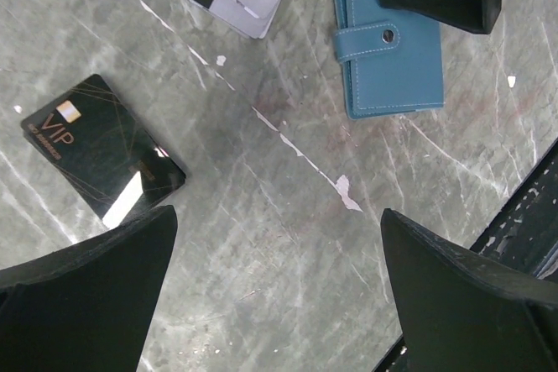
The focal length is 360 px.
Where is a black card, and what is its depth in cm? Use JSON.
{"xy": [84, 132], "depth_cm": 21.9}
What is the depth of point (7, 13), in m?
0.214
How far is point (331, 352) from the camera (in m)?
0.290
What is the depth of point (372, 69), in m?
0.258
